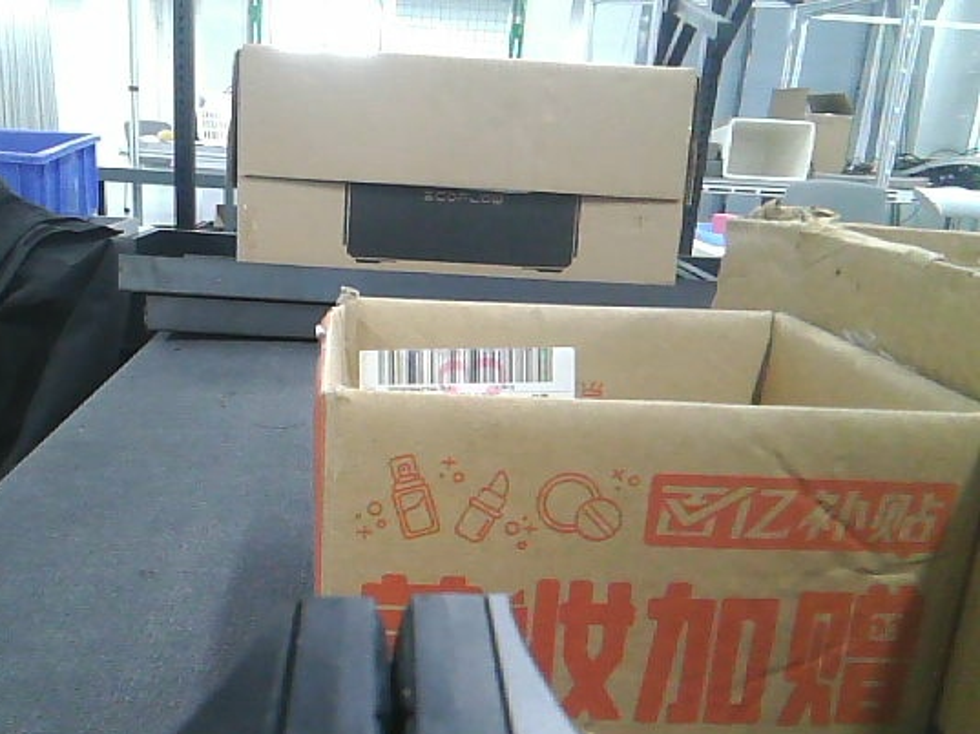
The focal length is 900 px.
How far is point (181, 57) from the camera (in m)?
1.579
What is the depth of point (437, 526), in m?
0.264
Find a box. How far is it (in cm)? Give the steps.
Location: (406, 163)
Opposite edges: (237, 153), (685, 177)
Size in pixels = √((685 − 237)² + (177 − 153)²) = 449 px
Real size ≈ 46.1 cm
Distance = focal length × real size ÷ size in pixels = 900 × 46.1 ÷ 449 = 92.4 cm
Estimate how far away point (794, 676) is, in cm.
28.4
